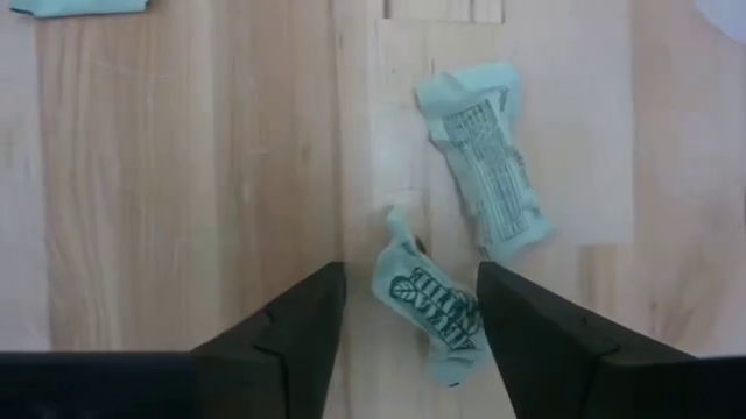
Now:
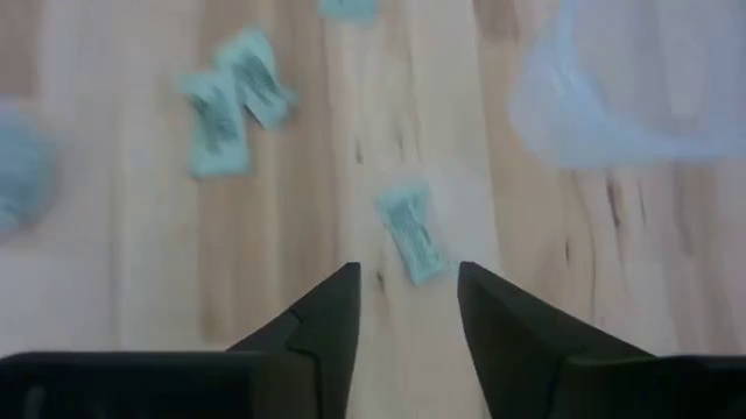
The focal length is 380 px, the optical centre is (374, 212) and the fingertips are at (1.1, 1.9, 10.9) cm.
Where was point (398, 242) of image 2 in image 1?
[461, 179]
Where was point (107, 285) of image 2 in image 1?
out of view
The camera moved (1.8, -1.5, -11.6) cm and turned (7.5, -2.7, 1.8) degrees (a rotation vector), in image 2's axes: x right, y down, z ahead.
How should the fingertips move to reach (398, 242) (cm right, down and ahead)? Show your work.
Match in image 1: (461, 179)
Lens distortion: small
Corrected for the turn = (461, 179) rotated by (-7.5, 2.7, -1.8) degrees = (479, 226)
Shift in x = 479 - 398 = 81 px
Pixels from centre = 479 - 374 = 105 px
Depth = (focal length × move right - pixels from centre × move ahead) / shift = (380 × 1.8 - 105 × (-11.6)) / 81 = (684 - (-1218)) / 81 = 1902 / 81 = 23.5 cm
Right of the camera = (x - centre x) × depth / focal length = (398 - 374) × 23.5 / 380 = 1.5 cm
Down from the camera = (y - centre y) × depth / focal length = (242 - 212) × 23.5 / 380 = 1.9 cm
From the fingertips = (right, down, depth) - fingertips = (1.5, 1.9, 23.5) - (1.1, 1.9, 10.9) = (0.4, 0.0, 12.6) cm
Between the fingers? no
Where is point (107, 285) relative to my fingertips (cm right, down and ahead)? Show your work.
Match in image 1: out of view, so can't triangulate
Depth by eye ≈ 21.5 cm
Right of the camera ≈ -15.3 cm
Down from the camera ≈ 4.2 cm
From the fingertips = (right, down, depth) - fingertips = (-15.3, 4.2, 21.5) - (1.1, 1.9, 10.9) = (-16.4, 2.3, 10.6) cm
Between the fingers? no
